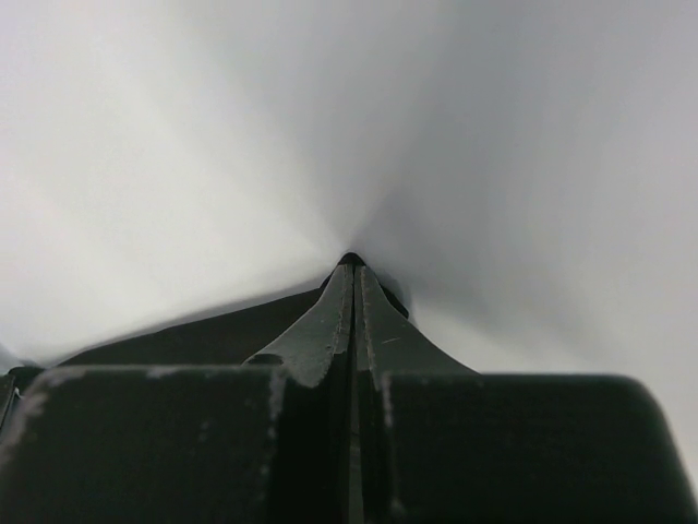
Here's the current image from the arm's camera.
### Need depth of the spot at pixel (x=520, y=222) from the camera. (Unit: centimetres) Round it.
It's roughly 14 cm from the lens.

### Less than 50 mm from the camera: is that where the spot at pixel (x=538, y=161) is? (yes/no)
no

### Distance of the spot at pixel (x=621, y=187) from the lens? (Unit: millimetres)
Approximately 119 mm.

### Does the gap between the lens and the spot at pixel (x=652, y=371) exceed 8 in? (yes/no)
no

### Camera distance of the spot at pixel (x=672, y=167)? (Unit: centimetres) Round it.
Roughly 11 cm.

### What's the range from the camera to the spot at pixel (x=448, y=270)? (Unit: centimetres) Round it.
I'd say 16 cm.

